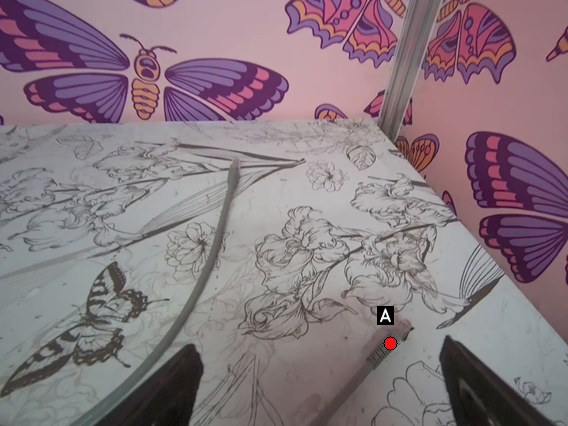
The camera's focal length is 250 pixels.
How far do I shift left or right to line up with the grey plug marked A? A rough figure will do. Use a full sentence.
Measured left/right from the fingertips, the grey plug marked A sits 2 in to the right.
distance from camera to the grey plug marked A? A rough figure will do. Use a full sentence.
In this image, the depth of the grey plug marked A is roughly 7 in.
